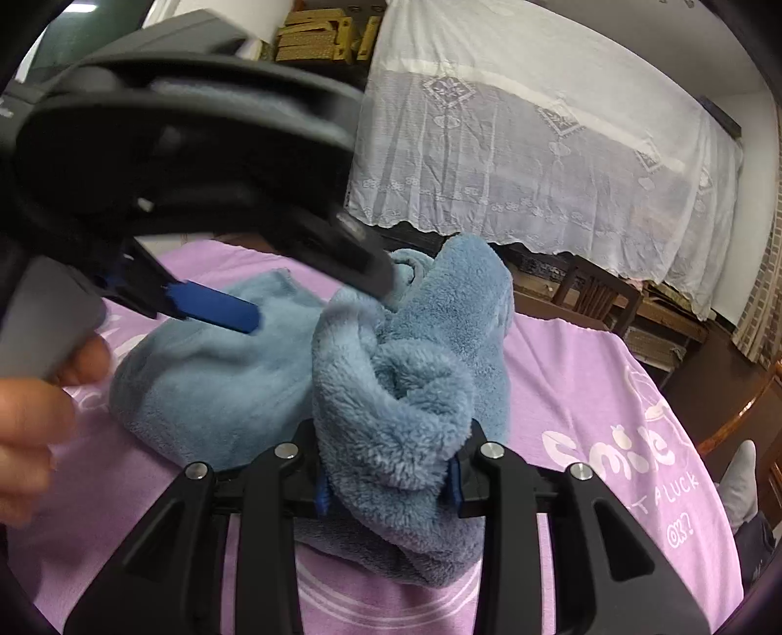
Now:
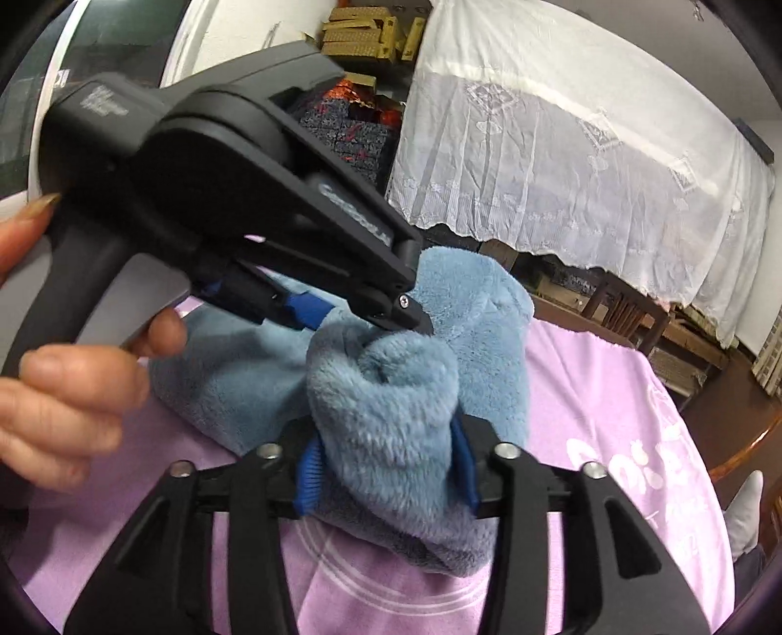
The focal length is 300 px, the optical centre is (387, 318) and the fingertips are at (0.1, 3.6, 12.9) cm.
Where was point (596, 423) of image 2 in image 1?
[572, 412]
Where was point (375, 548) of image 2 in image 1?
[343, 562]
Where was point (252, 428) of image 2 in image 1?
[210, 452]
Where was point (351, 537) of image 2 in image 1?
[318, 552]
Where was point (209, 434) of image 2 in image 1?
[172, 459]
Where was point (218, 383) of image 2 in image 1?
[172, 406]
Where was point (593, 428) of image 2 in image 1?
[569, 417]
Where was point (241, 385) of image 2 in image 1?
[194, 407]
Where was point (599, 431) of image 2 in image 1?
[576, 419]
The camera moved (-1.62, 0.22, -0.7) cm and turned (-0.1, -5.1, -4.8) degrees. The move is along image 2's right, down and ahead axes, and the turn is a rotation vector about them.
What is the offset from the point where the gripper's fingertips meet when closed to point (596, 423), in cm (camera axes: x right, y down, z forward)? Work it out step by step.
In image 1: (572, 412)
Lens distortion: too large to triangulate
Estimated depth ≈ 25.3 cm
Right of the camera ≈ 22.7 cm
Down from the camera ≈ 11.4 cm
From the fingertips = (right, down, depth) − fingertips = (22.7, 11.4, 25.3) − (0.1, 3.6, 12.9) = (22.6, 7.8, 12.4) cm
Would the fingertips close on that exact spot? no
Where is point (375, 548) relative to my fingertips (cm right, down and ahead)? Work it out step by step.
In image 1: (343, 562)
Lens distortion: too large to triangulate
Estimated depth ≈ 12.3 cm
Right of the camera ≈ -0.6 cm
Down from the camera ≈ 12.0 cm
From the fingertips = (right, down, depth) − fingertips = (-0.6, 12.0, 12.3) − (0.1, 3.6, 12.9) = (-0.7, 8.4, -0.6) cm
Would the fingertips close on that exact spot? no
